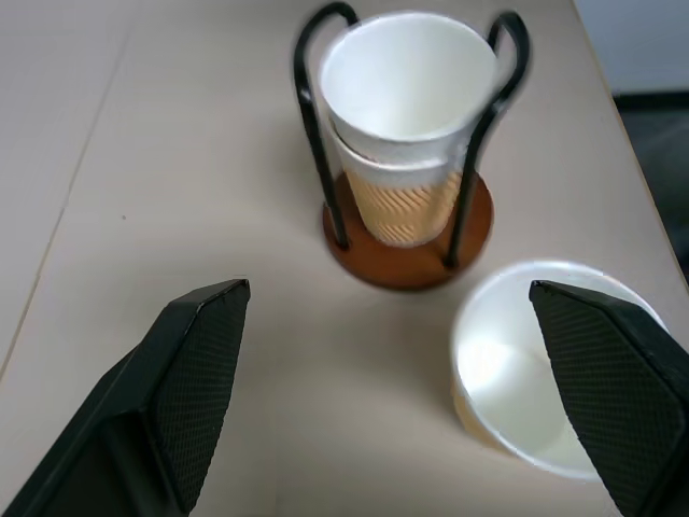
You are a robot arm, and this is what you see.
1. checking depth order, the spot at pixel (476, 295) or the spot at pixel (353, 374) nearer the camera?
spot at pixel (476, 295)
2. From the camera, how far is the spot at pixel (74, 163)? (in cm) Round it. Digits only.
32
3. From the viewpoint of this shot, is the spot at pixel (25, 390) under 15 centimetres away? Yes or no?
no
4. In this picture, how far from the camera is the spot at pixel (516, 253)? (in cm) Round it. Digits only.
26
5. What's the depth of the spot at pixel (329, 405) in this frame? (in cm) Round it. Digits only.
23
6. Would you say the spot at pixel (242, 311) sits under 6 centimetres away from the camera? Yes or no?
no
